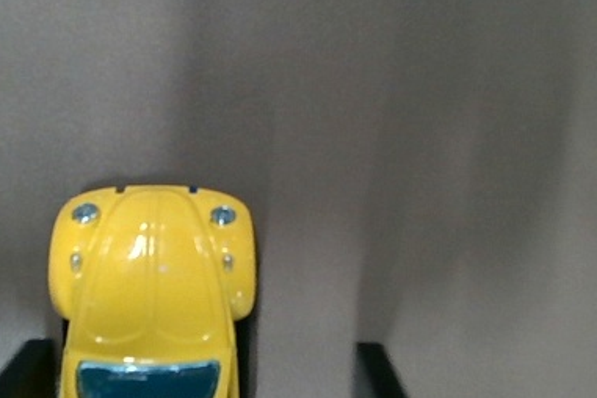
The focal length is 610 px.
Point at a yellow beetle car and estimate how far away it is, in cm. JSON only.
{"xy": [154, 262], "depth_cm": 13.1}
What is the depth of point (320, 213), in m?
0.16
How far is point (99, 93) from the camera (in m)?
0.15
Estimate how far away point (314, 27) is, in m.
0.15
